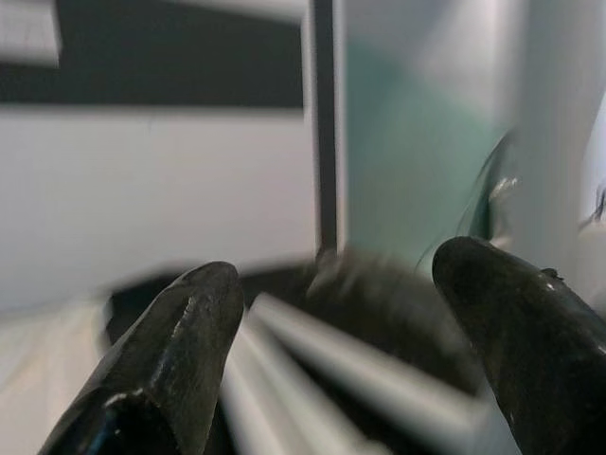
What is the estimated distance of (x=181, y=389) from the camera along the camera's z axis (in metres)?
0.064

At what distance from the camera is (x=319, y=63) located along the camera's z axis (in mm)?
864

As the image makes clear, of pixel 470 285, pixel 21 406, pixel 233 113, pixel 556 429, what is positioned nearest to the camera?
pixel 556 429

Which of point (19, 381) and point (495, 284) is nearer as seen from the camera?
point (495, 284)

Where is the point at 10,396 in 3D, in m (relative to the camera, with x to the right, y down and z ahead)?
(-0.286, 0.160, 0.367)

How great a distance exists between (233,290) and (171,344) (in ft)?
0.108

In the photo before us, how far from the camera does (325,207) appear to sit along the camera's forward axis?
949 mm

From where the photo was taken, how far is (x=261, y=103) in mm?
821

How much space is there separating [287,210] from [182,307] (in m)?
0.823

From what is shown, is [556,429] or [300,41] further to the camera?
[300,41]

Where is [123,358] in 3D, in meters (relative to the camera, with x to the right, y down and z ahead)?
(-0.029, 0.021, 0.061)

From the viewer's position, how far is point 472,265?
3.50 inches

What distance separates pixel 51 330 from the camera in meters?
0.471

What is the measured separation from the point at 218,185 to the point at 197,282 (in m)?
0.746

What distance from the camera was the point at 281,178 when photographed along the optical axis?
875mm

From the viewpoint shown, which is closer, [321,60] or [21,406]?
[21,406]

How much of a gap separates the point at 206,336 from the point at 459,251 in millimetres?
63

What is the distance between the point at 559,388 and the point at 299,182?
852 millimetres

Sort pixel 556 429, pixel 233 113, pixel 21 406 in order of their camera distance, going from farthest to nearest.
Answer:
pixel 233 113
pixel 21 406
pixel 556 429

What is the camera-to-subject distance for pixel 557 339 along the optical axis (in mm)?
63

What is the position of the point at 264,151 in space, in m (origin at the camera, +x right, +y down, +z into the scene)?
(-0.097, -0.171, 0.845)

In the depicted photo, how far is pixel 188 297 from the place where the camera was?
0.248 feet

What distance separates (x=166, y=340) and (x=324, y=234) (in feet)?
2.949
